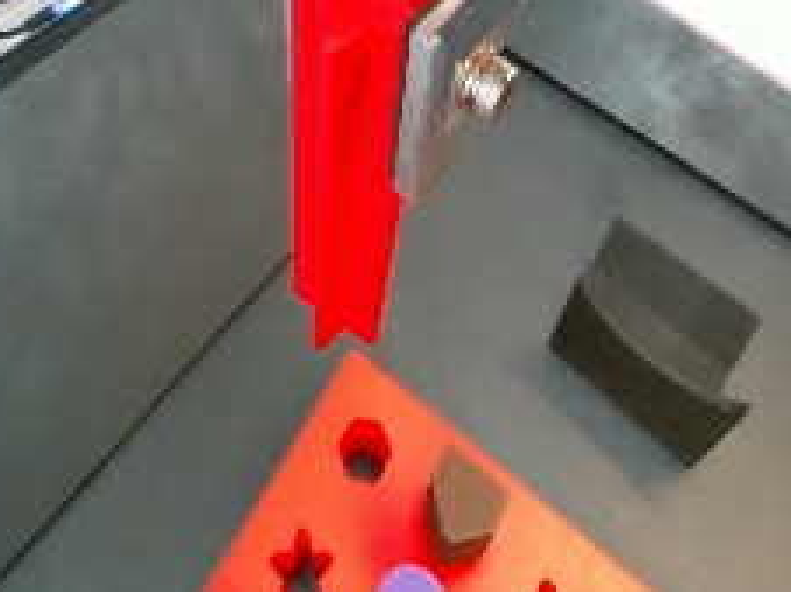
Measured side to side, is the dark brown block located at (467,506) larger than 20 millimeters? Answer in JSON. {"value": true}
